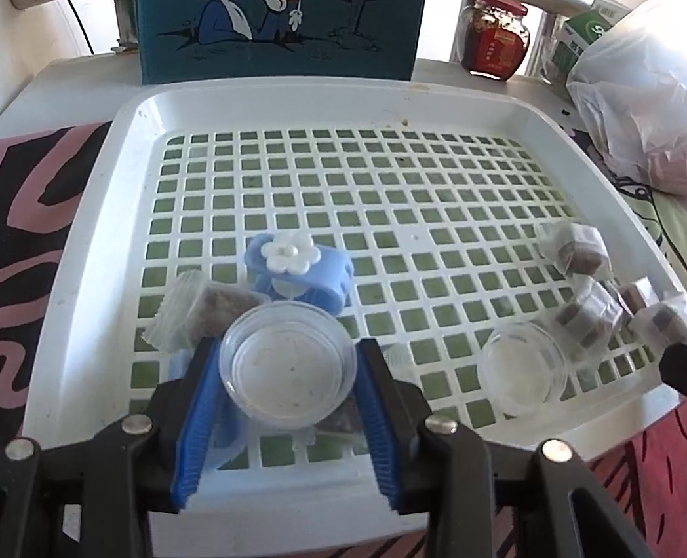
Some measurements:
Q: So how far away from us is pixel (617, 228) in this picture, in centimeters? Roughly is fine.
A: It's about 22 cm away.
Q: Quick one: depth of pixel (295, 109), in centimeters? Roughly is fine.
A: I'd say 25 cm.
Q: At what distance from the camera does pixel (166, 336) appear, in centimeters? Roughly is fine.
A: 14 cm from the camera.
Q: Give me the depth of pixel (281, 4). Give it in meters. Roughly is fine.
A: Pixel (281, 4) sits about 0.29 m away.
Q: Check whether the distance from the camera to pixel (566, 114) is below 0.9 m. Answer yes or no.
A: yes
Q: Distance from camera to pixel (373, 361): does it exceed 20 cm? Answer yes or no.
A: no
